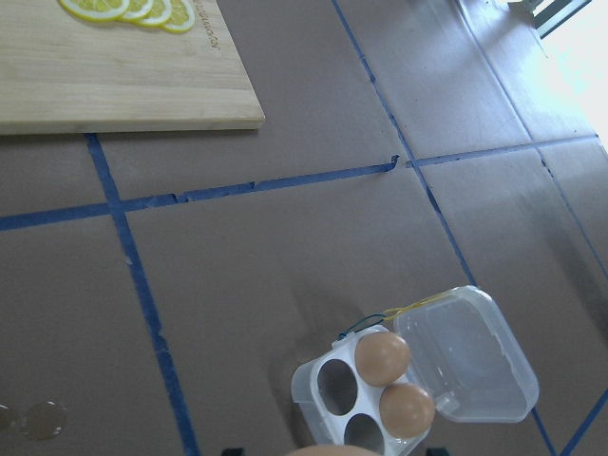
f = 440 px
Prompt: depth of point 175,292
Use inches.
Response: 13 inches.

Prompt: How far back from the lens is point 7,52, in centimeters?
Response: 32 centimeters.

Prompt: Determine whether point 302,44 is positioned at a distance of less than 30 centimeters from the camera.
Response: No.

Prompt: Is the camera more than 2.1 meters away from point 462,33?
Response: No.

